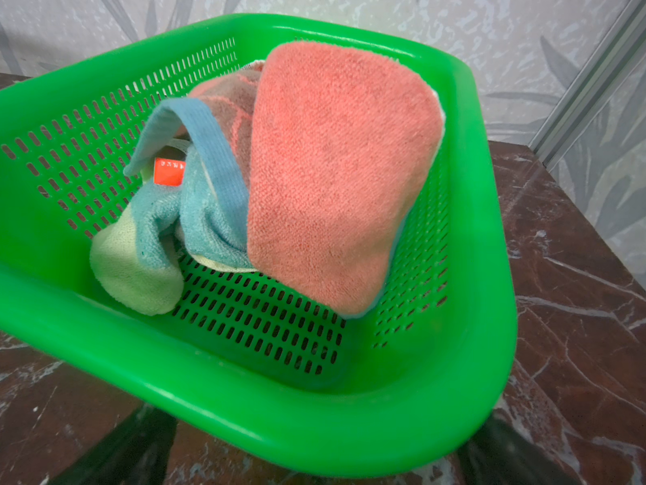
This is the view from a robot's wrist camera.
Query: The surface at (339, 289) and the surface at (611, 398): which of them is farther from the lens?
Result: the surface at (611, 398)
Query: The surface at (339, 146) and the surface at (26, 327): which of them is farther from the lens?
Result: the surface at (339, 146)
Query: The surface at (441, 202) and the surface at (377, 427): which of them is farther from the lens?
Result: the surface at (441, 202)
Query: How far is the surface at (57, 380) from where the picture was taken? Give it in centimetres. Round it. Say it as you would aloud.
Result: fifteen centimetres
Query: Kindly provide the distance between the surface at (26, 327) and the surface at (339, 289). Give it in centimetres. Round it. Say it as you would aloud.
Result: twelve centimetres
